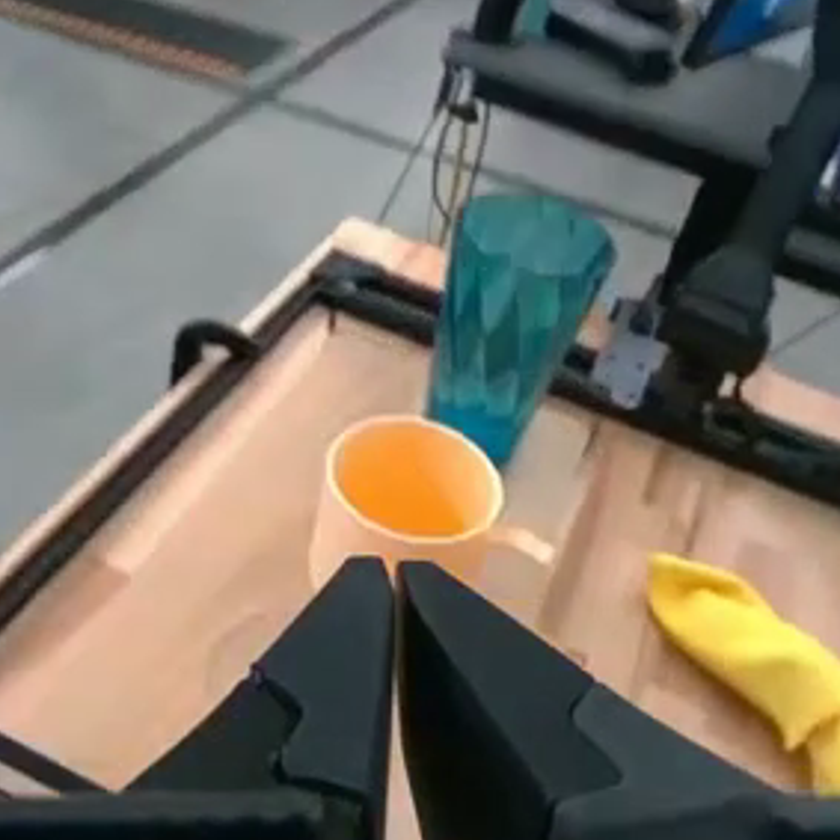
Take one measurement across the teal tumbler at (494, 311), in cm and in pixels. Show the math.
Actual span ≈ 9.1 cm
Edges: (445, 286), (566, 350)
Apparent span = √((566 - 445)² + (350 - 286)²) = 137 px
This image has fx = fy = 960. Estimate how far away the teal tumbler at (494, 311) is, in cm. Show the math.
Depth = focal length × actual span / apparent span = 960 × 9.1 / 137 = 63.8 cm
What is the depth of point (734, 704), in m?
0.677
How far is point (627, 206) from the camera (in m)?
3.189
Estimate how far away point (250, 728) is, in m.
0.067
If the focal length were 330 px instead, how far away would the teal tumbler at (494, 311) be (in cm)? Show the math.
Depth = focal length × actual span / apparent span = 330 × 9.1 / 137 = 21.9 cm
